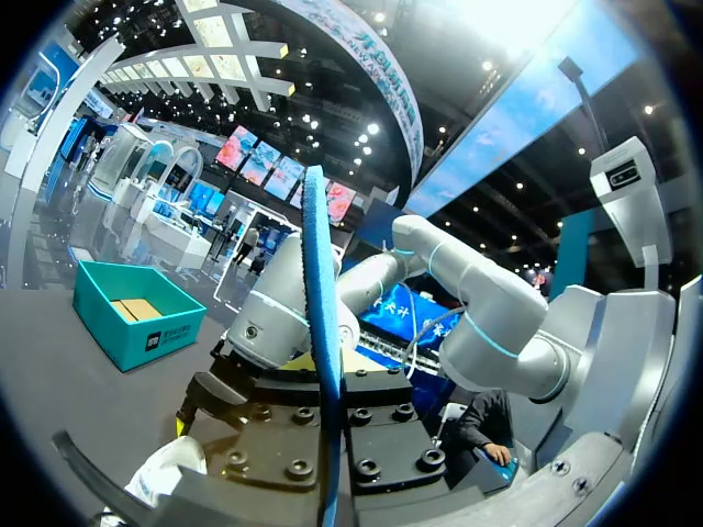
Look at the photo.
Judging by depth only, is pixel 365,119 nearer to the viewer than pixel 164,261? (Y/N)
N.
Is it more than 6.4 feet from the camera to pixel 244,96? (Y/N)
Y.
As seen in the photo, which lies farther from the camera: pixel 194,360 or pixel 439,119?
pixel 439,119
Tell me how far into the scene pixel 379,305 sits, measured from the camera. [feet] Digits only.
7.5
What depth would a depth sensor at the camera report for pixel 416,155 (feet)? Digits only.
14.6
